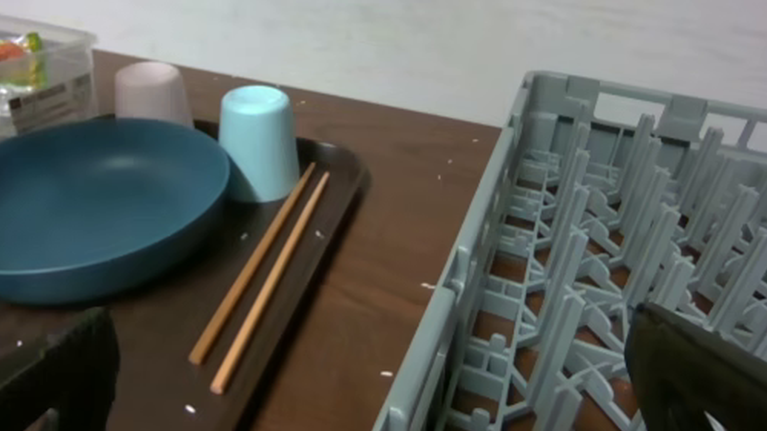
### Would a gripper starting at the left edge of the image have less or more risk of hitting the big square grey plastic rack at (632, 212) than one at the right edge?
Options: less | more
less

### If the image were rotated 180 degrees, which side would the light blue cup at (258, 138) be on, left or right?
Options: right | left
right

